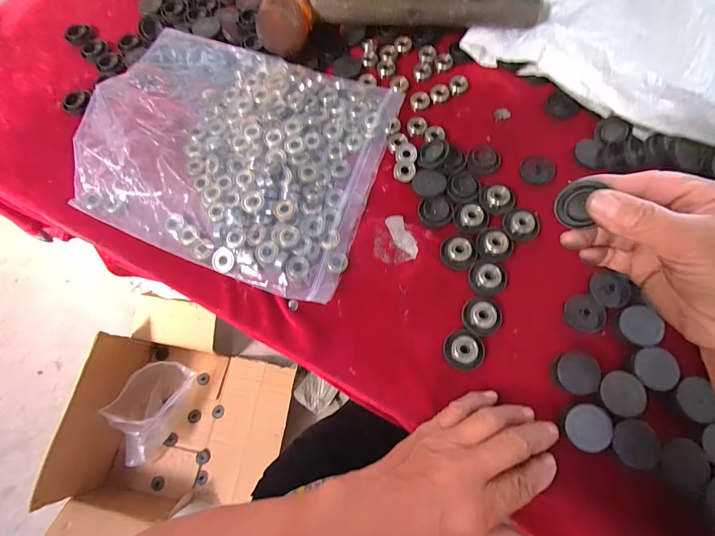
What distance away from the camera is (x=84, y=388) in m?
0.75

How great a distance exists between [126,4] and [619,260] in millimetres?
623

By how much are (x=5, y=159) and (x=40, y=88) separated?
0.10 m

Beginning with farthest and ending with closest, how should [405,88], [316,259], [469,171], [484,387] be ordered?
[405,88] > [469,171] > [316,259] > [484,387]

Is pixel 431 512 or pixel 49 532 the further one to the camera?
pixel 49 532

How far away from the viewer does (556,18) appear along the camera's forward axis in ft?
1.19

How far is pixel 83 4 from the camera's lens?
1.445 feet

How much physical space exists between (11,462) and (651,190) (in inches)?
60.50

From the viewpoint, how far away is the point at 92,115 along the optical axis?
32.2cm

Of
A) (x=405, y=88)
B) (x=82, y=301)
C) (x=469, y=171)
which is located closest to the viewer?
(x=469, y=171)

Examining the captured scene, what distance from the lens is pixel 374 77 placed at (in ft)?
1.28

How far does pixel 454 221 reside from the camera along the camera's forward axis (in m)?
0.33

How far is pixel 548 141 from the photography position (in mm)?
361

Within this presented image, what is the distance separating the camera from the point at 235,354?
3.132 feet

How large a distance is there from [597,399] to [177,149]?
1.410ft

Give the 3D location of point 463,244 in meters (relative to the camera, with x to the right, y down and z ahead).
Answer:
(0.097, -0.021, 0.312)

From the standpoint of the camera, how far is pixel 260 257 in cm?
30.7

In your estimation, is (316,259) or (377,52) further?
(377,52)

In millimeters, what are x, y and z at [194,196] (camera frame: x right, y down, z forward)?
(-163, -72, 342)

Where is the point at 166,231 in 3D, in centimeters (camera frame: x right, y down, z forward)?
(-18.0, -3.5, 32.2)

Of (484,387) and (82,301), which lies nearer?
(484,387)

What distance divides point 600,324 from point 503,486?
0.544 feet

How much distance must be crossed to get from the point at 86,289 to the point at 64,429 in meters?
0.46
